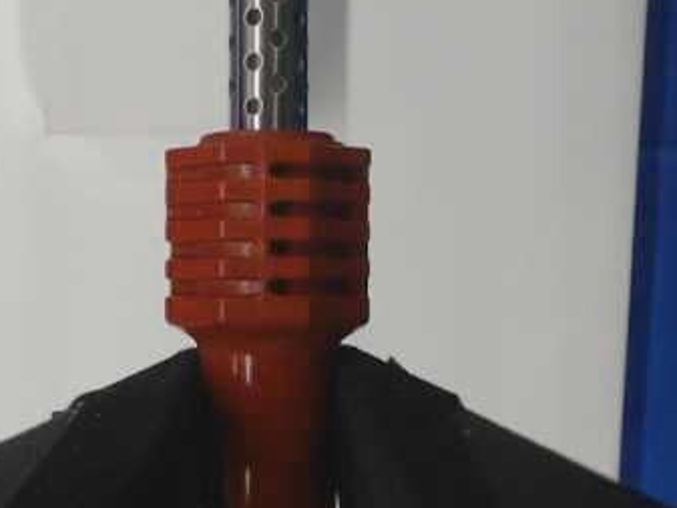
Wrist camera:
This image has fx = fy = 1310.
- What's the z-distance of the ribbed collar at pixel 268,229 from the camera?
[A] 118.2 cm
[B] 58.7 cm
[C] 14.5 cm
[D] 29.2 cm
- [C] 14.5 cm
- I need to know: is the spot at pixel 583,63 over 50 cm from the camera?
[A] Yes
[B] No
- [B] No
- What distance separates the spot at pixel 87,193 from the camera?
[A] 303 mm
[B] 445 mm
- [A] 303 mm
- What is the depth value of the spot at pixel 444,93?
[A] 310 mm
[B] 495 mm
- [A] 310 mm
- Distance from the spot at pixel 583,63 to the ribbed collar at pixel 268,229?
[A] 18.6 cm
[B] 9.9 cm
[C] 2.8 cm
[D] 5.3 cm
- [A] 18.6 cm
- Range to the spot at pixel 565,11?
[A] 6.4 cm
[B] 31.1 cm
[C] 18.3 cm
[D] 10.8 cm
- [B] 31.1 cm
